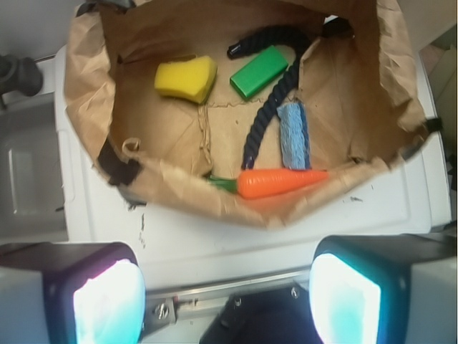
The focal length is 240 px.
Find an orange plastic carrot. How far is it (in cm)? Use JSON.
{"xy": [279, 183], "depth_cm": 23.4}
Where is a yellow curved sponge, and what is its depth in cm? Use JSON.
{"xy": [187, 78], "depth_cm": 23.1}
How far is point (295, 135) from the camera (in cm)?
23.4
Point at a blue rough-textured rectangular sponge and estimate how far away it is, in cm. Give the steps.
Position in the image: (293, 137)
Edge pixels: (290, 102), (297, 169)
Size in pixels = √((297 − 290)² + (169 − 102)²) = 67 px
Actual size ≈ 6.7 cm
Distance from the camera = focal length × actual size ÷ size in pixels = 240 × 6.7 ÷ 67 = 24.0 cm
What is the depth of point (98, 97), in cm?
15.5
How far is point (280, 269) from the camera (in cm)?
25.5
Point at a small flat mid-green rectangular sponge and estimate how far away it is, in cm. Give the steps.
Position in the image: (259, 72)
Edge pixels: (237, 91), (282, 54)
Size in pixels = √((282 − 237)² + (91 − 54)²) = 58 px
Actual size ≈ 6.5 cm
Distance from the camera = focal length × actual size ÷ size in pixels = 240 × 6.5 ÷ 58 = 26.9 cm
